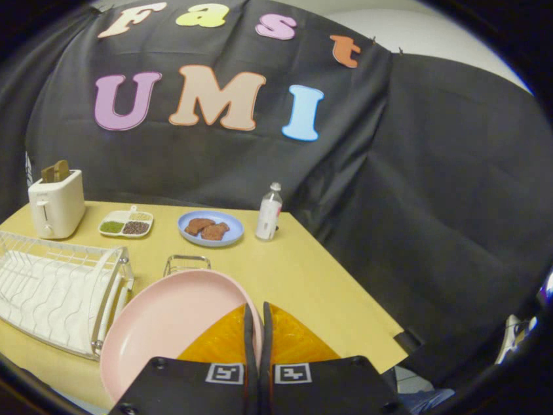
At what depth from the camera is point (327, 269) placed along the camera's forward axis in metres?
0.601

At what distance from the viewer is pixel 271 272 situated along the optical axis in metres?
0.540

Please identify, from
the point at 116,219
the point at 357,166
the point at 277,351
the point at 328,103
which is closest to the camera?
the point at 277,351

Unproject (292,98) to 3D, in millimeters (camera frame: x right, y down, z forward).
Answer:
(81, -561, 842)

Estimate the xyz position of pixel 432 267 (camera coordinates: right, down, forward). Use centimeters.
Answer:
(65.3, 26.5, 67.7)

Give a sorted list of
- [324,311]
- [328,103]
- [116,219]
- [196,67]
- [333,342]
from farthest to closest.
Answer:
[328,103] > [196,67] > [116,219] > [324,311] > [333,342]

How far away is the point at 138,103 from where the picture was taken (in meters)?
0.634

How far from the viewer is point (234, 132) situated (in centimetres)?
82.9

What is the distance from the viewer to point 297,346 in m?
0.079

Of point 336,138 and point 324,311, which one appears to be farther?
point 336,138

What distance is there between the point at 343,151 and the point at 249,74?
61.5 centimetres

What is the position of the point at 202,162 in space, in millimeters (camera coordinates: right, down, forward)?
(-301, -216, 837)

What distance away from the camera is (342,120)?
36.57 inches

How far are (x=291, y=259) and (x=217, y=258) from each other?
216 millimetres

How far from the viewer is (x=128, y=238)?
1.674 ft

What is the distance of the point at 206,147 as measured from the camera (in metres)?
0.817

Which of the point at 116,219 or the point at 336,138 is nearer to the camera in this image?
the point at 116,219

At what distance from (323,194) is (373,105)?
2.135 feet

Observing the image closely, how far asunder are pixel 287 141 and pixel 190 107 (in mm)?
453

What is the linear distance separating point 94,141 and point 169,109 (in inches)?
14.55

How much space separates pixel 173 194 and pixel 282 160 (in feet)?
1.671

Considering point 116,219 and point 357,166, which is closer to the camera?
point 116,219

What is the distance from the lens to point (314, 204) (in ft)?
3.571
